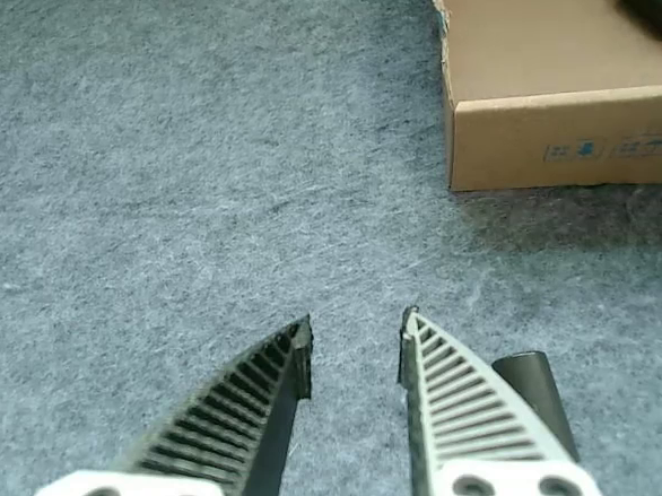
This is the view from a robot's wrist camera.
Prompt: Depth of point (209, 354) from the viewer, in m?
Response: Approximately 0.198 metres.

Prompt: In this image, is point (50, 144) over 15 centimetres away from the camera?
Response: Yep.

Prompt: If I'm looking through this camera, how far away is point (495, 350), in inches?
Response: Approximately 7.0 inches.

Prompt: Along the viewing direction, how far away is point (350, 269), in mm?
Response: Approximately 202 millimetres.

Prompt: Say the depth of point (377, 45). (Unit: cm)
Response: Approximately 25.1 centimetres.

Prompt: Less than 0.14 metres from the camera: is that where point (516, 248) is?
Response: Nope.

